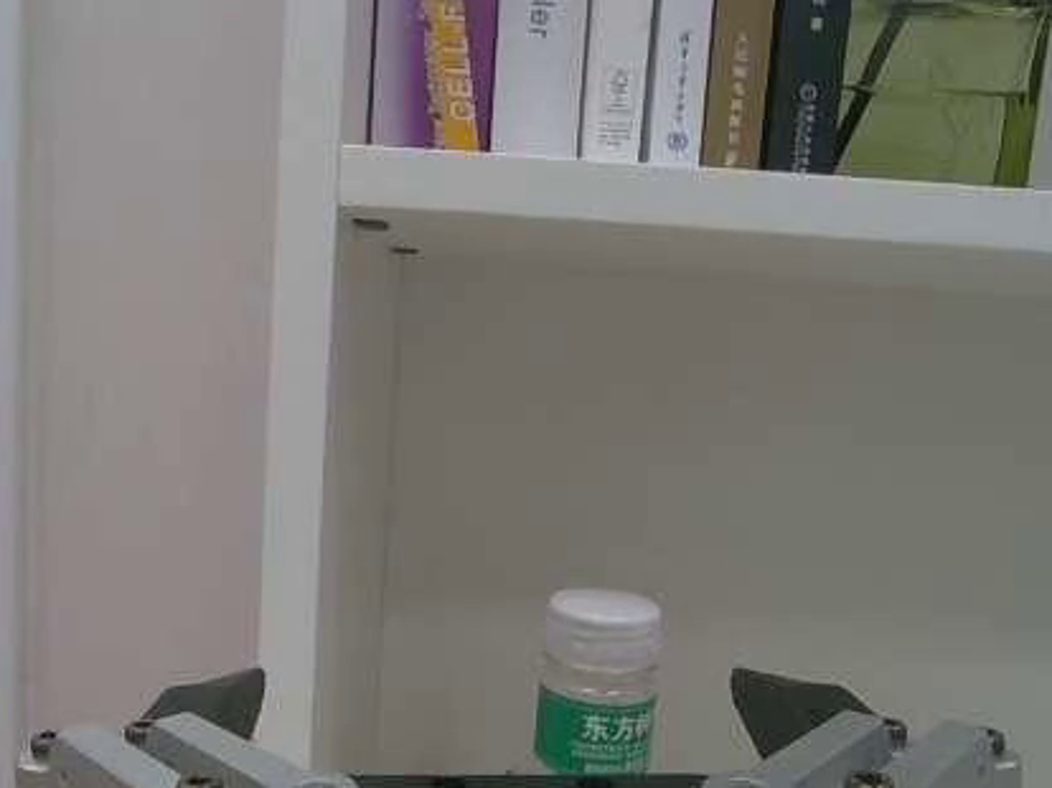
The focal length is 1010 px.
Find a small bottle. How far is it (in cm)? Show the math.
Position in the image: (600, 662)
Edges: (542, 678), (656, 688)
Apparent size = √((656 − 542)² + (688 − 678)²) = 114 px
Physical size ≈ 3.9 cm
Distance = focal length × physical size / apparent size = 1010 × 3.9 / 114 = 34.6 cm
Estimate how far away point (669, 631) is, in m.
0.55
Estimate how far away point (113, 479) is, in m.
0.56
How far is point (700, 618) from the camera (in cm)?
55.4
